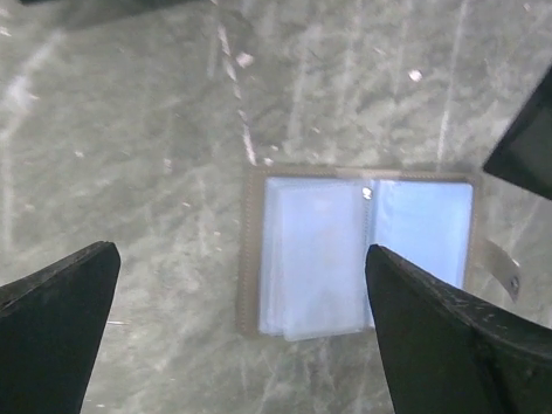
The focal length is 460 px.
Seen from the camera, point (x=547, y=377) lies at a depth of 2.5 inches.
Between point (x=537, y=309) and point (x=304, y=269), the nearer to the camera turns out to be point (x=304, y=269).
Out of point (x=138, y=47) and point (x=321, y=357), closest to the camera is point (x=138, y=47).
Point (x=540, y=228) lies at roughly 13.5 inches from the camera.
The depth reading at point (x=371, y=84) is 11.3 inches.
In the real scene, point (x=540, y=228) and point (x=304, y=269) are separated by 7.4 inches, point to point.
